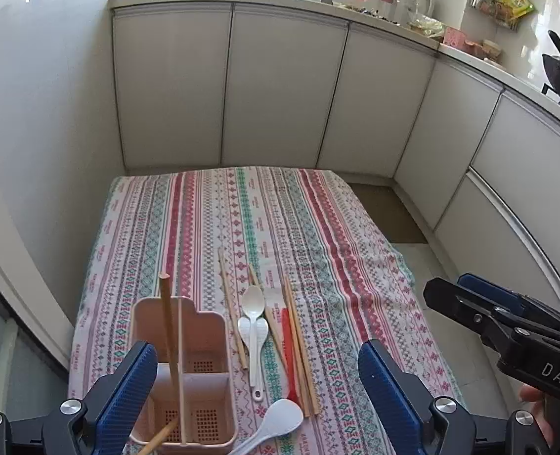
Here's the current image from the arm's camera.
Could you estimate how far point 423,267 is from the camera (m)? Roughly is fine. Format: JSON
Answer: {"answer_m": 1.07}
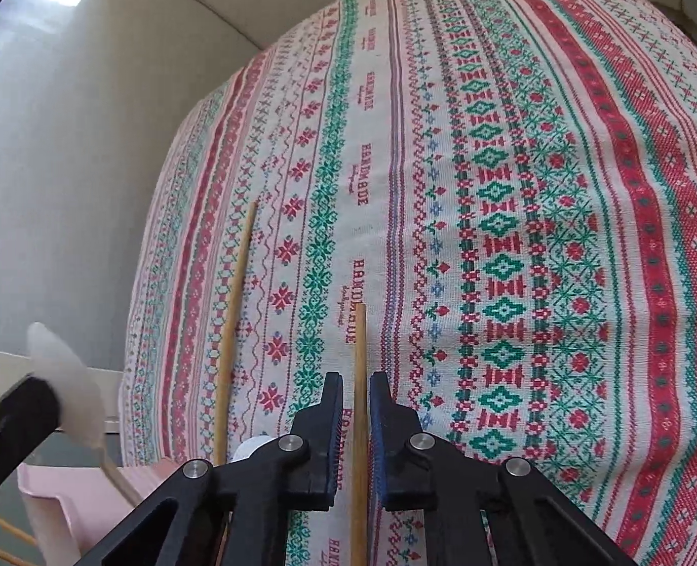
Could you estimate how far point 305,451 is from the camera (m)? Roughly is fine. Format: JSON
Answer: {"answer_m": 0.07}
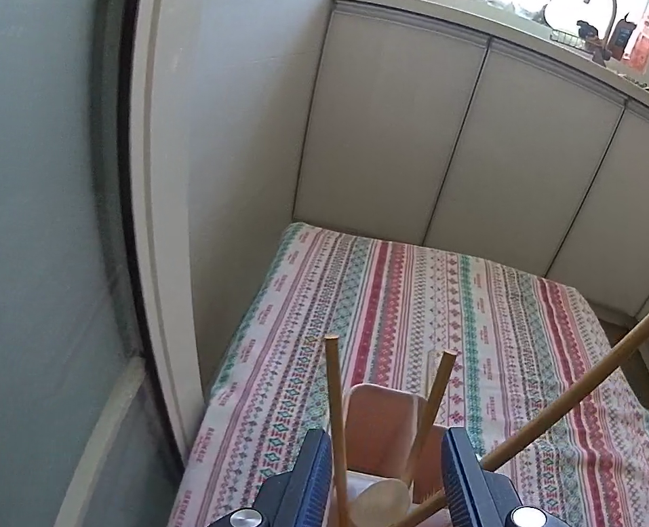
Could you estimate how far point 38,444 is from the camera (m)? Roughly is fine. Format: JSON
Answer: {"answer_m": 0.17}
